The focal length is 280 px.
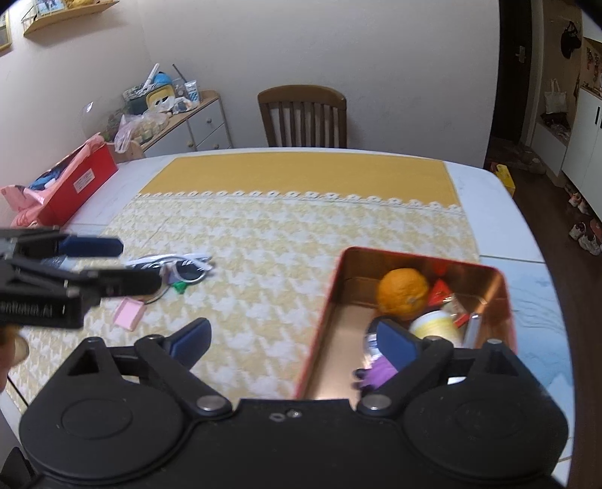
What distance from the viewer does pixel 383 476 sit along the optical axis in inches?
1.40

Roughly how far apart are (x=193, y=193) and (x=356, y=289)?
1.289 ft

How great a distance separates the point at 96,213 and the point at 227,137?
0.893 metres

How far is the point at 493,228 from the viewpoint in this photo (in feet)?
1.207

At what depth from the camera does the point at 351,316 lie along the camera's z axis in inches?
11.77

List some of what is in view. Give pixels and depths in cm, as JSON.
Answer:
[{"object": "sunglasses", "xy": [181, 265], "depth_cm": 36.3}, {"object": "red tin", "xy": [421, 260], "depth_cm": 27.0}]

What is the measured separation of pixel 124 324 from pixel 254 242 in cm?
22.5

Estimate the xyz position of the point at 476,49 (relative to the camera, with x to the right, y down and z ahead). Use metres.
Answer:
(0.745, -0.855, 0.722)

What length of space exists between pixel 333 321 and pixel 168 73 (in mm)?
1449

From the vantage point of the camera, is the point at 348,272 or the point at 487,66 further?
the point at 487,66

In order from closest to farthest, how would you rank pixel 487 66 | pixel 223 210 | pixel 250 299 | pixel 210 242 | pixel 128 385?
1. pixel 128 385
2. pixel 250 299
3. pixel 210 242
4. pixel 223 210
5. pixel 487 66

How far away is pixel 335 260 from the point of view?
0.365 meters

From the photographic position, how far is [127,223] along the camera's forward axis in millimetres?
506

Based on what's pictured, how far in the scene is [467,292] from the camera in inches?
10.93

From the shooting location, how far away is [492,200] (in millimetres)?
415

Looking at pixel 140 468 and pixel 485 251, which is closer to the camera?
pixel 140 468

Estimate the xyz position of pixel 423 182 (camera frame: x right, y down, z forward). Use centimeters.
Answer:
(23.5, -13.5, 46.3)

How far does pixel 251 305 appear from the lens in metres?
0.332
